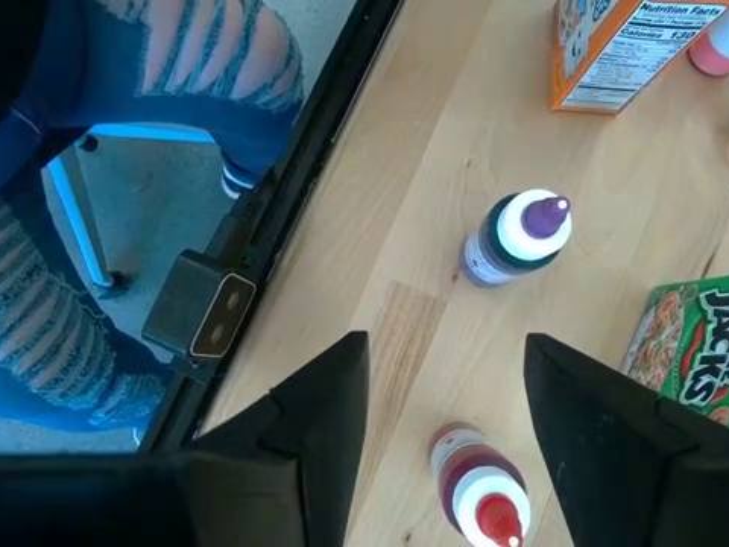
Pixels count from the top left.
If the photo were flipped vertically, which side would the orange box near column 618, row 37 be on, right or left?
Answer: Right.
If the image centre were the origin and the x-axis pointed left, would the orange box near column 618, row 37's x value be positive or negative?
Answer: Negative.
